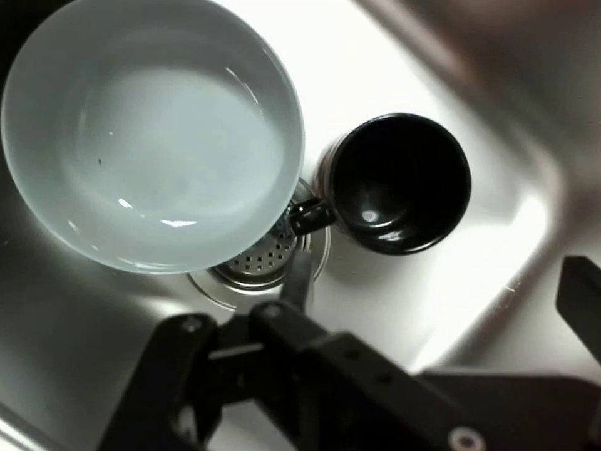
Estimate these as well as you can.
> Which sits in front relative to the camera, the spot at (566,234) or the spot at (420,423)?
spot at (420,423)
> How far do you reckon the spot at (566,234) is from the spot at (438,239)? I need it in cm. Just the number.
16.1
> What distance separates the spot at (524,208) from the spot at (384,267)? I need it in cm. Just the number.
13.3
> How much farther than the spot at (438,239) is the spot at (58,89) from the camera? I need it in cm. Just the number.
4.2
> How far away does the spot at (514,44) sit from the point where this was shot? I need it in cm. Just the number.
34.3
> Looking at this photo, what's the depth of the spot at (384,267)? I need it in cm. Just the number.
38.0
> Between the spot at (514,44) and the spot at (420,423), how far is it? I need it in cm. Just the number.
35.4
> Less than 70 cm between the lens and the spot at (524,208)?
Yes
